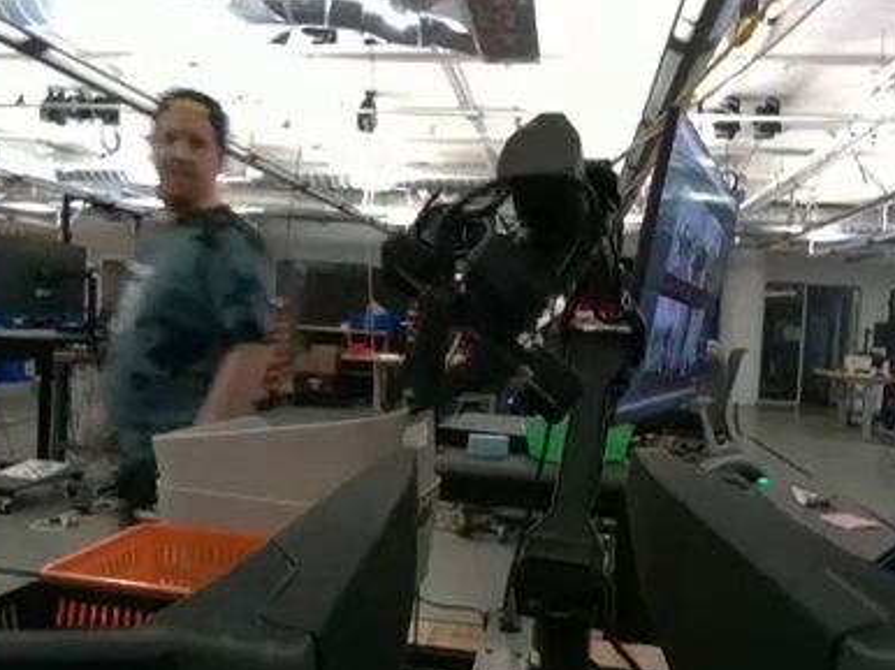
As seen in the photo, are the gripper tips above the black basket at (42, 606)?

Yes.

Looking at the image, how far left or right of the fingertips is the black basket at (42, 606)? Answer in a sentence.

The side offset from the fingertips to the black basket at (42, 606) works out to 24.5 cm to the left.

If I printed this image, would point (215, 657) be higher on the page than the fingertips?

No.

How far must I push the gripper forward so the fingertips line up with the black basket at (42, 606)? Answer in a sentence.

The forward offset of the black basket at (42, 606) from the gripper's fingertips along the gripper's axis is 24.7 cm.

